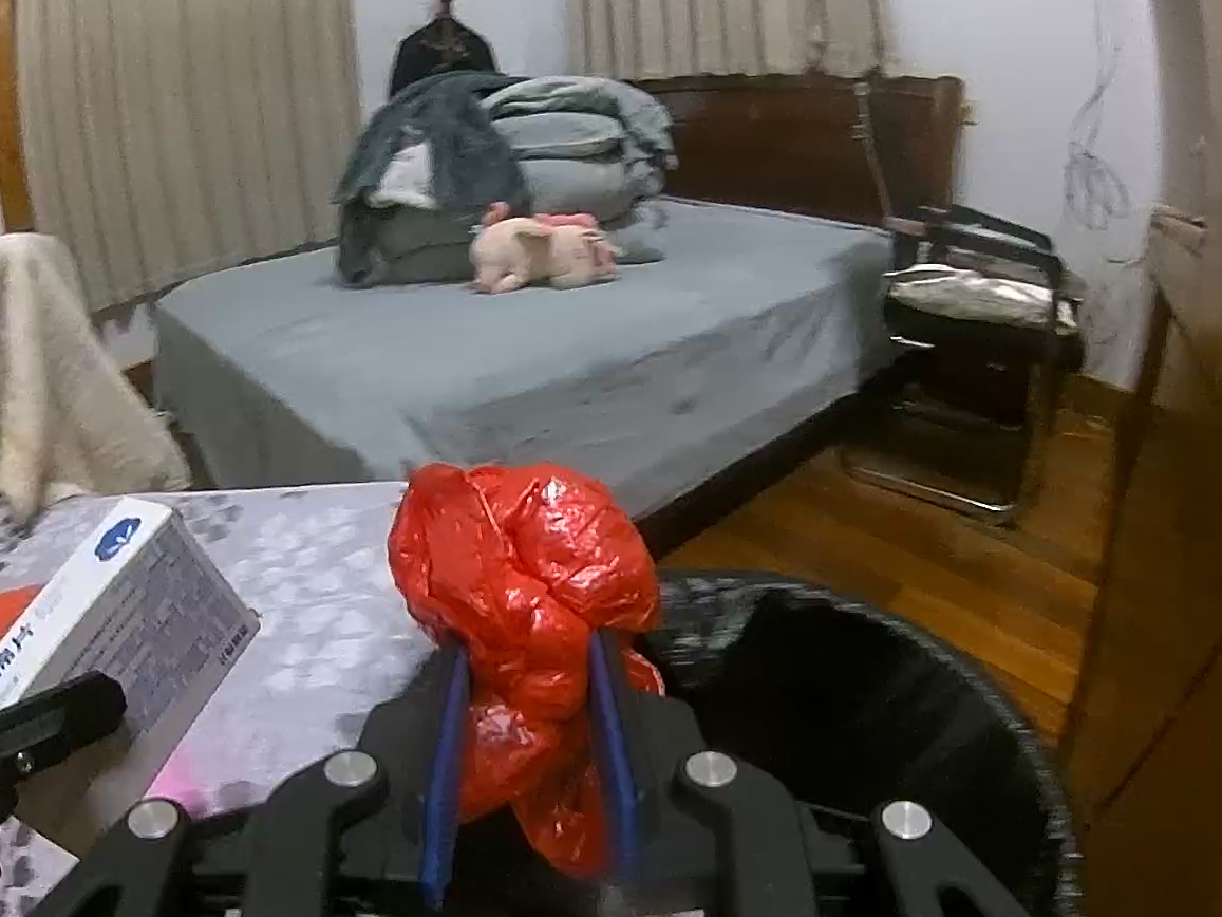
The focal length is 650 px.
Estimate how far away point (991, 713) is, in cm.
25.9
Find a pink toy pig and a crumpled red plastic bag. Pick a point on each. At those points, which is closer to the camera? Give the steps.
Pink toy pig: at (543, 253), depth ≈ 125.6 cm
Crumpled red plastic bag: at (527, 601), depth ≈ 11.2 cm
Depths: 11.2 < 125.6
Answer: crumpled red plastic bag
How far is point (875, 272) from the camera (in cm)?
148.5
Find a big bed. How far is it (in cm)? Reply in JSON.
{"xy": [580, 348], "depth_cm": 96.3}
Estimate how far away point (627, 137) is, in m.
1.32
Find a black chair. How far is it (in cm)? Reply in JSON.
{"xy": [981, 326], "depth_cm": 106.6}
